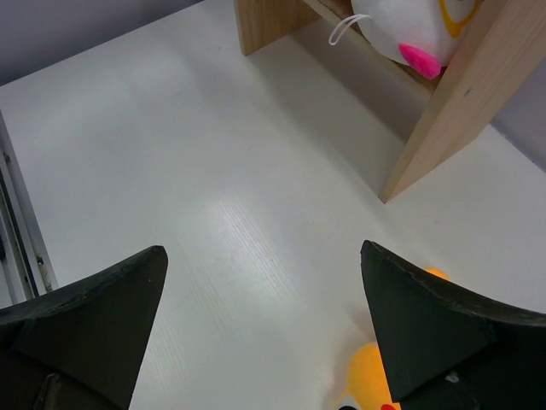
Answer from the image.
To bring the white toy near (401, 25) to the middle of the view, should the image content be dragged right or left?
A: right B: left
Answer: B
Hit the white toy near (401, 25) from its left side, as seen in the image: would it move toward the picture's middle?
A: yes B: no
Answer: B
